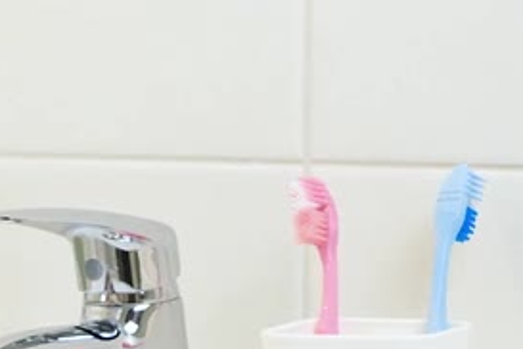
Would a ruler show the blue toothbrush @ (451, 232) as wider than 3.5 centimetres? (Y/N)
N
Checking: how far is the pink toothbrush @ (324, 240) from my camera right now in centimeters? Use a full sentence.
Along the camera's viewing axis, the pink toothbrush @ (324, 240) is 104.6 centimetres out.
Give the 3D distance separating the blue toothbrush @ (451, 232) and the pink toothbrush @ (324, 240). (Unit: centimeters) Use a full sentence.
The segment joining the blue toothbrush @ (451, 232) and the pink toothbrush @ (324, 240) has a length of 5.2 centimetres.
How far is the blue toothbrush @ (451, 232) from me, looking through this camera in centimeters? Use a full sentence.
The depth of the blue toothbrush @ (451, 232) is 104.5 centimetres.
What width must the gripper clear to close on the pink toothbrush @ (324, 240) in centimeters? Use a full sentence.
A grasp on the pink toothbrush @ (324, 240) requires a jaw opening of about 1.5 centimetres.
